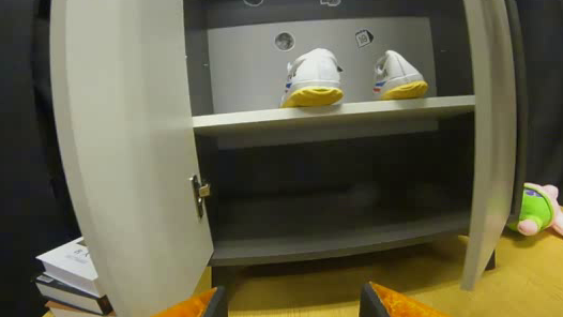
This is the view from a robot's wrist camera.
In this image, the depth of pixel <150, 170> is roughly 30 cm.
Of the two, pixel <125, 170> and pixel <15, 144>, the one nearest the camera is pixel <125, 170>.
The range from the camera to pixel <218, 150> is 69 cm.
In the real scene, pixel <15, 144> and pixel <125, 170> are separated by 74 cm, point to point.
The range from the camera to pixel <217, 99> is 69 cm.
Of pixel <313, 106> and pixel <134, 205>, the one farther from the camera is pixel <313, 106>.
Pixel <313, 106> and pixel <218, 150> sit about 33 cm from each other.
